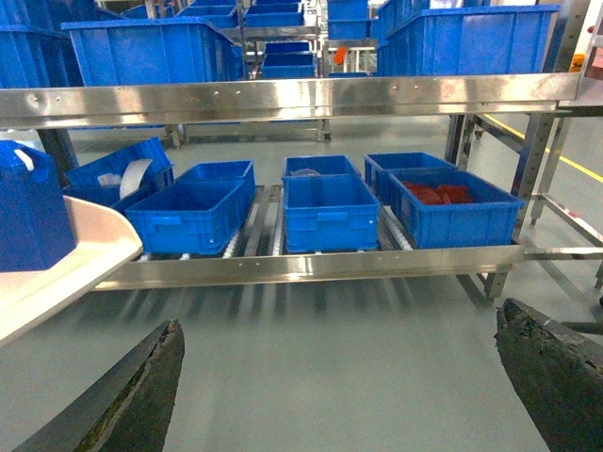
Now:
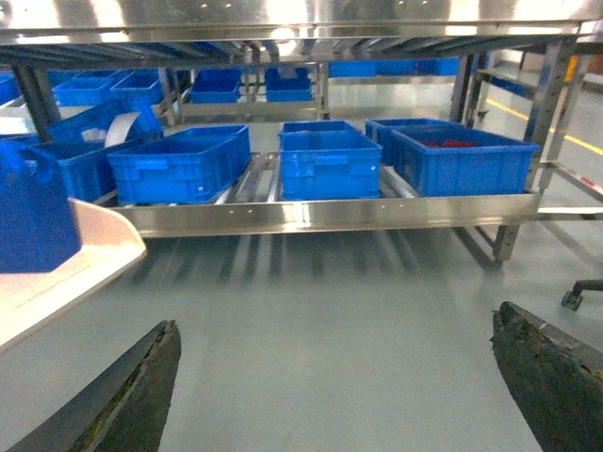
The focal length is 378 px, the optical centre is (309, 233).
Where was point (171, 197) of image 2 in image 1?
[185, 248]
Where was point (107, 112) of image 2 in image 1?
[122, 158]
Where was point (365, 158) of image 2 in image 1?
[363, 214]
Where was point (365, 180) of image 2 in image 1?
[363, 233]
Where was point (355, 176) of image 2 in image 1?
[354, 227]
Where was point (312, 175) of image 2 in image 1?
[314, 229]
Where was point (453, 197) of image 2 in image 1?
[445, 248]
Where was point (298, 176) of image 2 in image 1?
[301, 230]
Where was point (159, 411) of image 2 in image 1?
on the gripper
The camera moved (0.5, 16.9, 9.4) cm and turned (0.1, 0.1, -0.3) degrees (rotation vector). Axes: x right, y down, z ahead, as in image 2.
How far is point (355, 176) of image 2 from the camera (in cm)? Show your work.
Match in image 1: (354, 227)
Lens distortion: small
Corrected for the turn = (354, 227) rotated by (-0.1, -0.1, 0.3) degrees = (353, 228)
Parallax in y = 228 - 176 = 52 px
Pixels from centre = 228 - 233 = -5 px
Depth = (focal length * move down - pixels from centre * move ahead) / parallax = (378 * 16.9 - (-5) * 9.4) / 52 = (6388.2 - (-47)) / 52 = 6435.2 / 52 = 123.8 cm
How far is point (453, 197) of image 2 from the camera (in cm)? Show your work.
Match in image 1: (445, 248)
Lens distortion: small
Corrected for the turn = (445, 248) rotated by (-0.1, -0.1, 0.3) degrees = (444, 249)
Parallax in y = 249 - 197 = 52 px
Pixels from centre = 249 - 233 = 16 px
Depth = (focal length * move down - pixels from centre * move ahead) / parallax = (378 * 16.9 - 16 * 9.4) / 52 = (6388.2 - 150.4) / 52 = 6237.8 / 52 = 120.0 cm
